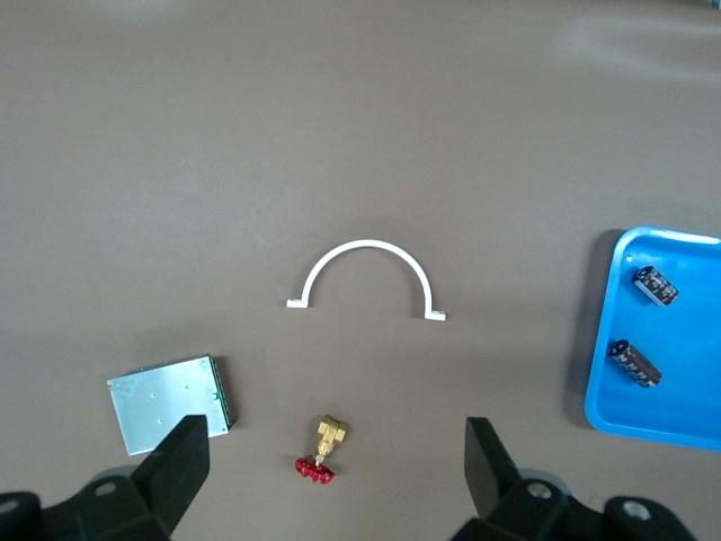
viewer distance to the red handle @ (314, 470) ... 54.3cm
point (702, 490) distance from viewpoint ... 58.0cm
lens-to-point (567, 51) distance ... 55.2cm
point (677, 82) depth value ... 55.5cm
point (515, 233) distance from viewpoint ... 56.3cm
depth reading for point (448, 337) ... 56.8cm
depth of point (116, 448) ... 57.2cm
